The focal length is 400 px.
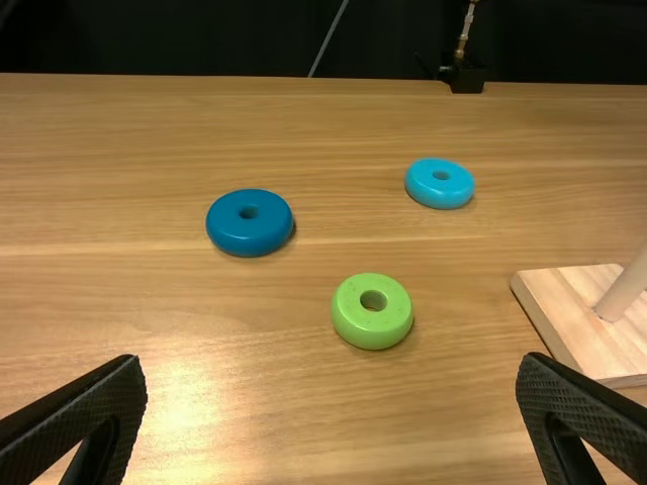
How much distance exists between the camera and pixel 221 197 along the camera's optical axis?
31.8 cm

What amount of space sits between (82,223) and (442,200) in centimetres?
30.0

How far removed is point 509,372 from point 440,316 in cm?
5.3

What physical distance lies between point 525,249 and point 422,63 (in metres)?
0.428

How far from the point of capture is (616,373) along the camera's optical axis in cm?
21.9

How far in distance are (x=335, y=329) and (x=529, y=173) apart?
0.953 feet

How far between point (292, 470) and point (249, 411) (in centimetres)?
3.8

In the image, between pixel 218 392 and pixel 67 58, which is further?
pixel 67 58

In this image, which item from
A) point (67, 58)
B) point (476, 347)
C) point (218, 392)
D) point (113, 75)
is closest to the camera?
point (218, 392)

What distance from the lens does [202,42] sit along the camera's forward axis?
589mm

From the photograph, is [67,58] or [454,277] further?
[67,58]

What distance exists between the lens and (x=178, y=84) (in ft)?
1.746

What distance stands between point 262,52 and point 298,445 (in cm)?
57.5

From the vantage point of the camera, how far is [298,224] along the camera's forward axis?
0.330m

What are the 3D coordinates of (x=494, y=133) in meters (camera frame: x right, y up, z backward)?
(0.204, 0.130, -0.477)

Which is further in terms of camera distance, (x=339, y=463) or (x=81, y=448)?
(x=339, y=463)

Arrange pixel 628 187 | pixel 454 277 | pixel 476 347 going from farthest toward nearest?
pixel 628 187 → pixel 454 277 → pixel 476 347

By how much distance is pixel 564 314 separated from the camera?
0.249 meters

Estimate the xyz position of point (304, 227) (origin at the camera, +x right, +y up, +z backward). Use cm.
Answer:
(-1.8, 1.1, -32.7)

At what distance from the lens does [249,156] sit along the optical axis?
40.5cm

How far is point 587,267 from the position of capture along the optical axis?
28.2 centimetres

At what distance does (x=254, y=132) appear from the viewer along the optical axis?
443mm

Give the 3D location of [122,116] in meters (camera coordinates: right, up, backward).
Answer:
(-0.237, 0.144, -0.456)
